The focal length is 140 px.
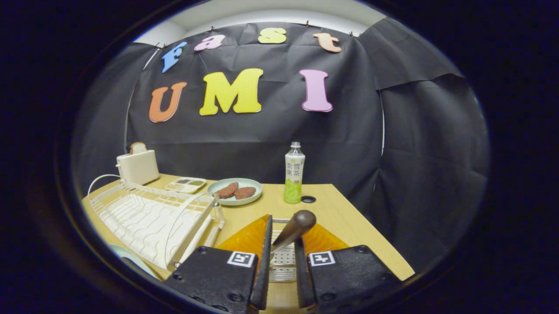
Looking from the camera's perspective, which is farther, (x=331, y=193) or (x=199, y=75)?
(x=199, y=75)

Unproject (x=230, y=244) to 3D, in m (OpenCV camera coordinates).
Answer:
(-0.039, 0.070, 0.080)

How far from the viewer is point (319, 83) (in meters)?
0.630

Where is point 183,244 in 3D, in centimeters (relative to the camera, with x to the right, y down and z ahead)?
(-13.4, 12.9, 11.5)

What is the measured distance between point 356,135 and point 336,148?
146mm

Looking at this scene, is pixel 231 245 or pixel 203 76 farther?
pixel 203 76

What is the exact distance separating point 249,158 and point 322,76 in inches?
25.79

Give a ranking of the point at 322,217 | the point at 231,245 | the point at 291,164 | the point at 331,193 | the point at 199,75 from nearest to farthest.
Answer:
the point at 231,245 → the point at 322,217 → the point at 291,164 → the point at 331,193 → the point at 199,75

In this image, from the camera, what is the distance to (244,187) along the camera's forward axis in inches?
19.84

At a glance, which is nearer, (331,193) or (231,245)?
(231,245)

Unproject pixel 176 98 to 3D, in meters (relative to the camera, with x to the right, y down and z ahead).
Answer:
(-0.646, -0.428, 0.571)

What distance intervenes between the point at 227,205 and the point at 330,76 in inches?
33.69

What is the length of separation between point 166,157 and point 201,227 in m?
0.691

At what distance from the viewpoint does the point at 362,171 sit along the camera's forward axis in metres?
0.720

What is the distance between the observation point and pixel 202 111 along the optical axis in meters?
0.617

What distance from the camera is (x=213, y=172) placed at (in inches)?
26.88

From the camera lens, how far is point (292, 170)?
405mm

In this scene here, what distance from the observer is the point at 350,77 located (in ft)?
2.064

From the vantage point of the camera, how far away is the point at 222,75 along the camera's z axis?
1.922 feet

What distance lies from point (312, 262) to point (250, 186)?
20.33 inches

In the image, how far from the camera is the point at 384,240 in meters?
0.197

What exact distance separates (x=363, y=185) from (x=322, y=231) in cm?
78.4

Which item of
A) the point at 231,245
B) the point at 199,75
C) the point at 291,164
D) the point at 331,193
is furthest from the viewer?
the point at 199,75
